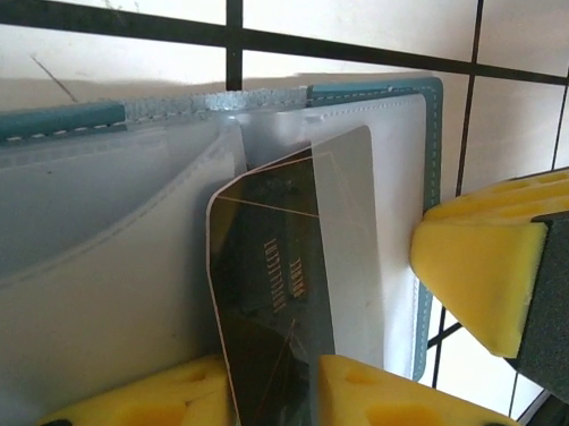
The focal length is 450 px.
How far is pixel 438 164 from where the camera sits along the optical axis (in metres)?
0.143

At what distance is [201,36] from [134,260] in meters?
0.042

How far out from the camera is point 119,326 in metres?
0.077

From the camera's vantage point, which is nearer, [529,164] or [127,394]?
[127,394]

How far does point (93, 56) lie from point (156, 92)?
1.2cm

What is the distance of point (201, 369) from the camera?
0.081m

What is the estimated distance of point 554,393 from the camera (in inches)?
4.01

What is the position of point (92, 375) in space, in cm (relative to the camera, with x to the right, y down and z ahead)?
(-3.3, 2.8, 7.5)

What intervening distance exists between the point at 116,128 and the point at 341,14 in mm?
61

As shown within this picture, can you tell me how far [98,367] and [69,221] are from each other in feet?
0.086

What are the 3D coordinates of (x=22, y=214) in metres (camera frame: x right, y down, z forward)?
(-0.039, 0.000, 0.065)

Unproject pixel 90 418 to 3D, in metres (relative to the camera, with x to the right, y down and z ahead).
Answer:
(-0.028, 0.030, 0.064)

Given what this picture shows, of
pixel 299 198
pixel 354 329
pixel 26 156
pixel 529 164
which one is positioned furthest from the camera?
pixel 529 164

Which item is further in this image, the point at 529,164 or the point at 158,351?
the point at 529,164

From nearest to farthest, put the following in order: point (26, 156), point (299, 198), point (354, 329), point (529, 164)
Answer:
point (26, 156), point (299, 198), point (354, 329), point (529, 164)

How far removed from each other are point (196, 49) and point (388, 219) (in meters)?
0.071

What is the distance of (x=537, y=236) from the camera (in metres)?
0.097

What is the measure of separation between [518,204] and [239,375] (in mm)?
87

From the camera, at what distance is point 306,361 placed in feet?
0.310

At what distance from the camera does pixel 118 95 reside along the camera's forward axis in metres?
0.072

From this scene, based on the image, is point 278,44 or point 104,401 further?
point 278,44

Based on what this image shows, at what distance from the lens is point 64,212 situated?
68 mm

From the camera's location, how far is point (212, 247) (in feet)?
0.239
